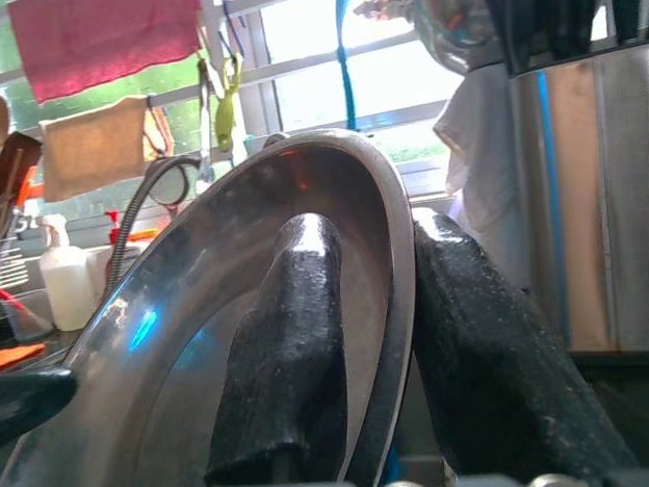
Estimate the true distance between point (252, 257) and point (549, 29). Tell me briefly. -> Roughly 30.3 centimetres.
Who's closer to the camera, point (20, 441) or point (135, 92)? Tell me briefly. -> Should be point (20, 441).
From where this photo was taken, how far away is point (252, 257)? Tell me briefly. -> It's roughly 21.2 centimetres from the lens.
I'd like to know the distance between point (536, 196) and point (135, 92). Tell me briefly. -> Close to 67.9 centimetres.
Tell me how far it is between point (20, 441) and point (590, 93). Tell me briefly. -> It's about 38.9 centimetres.
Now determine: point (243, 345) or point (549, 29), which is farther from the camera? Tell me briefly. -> Point (549, 29) sits farther back.
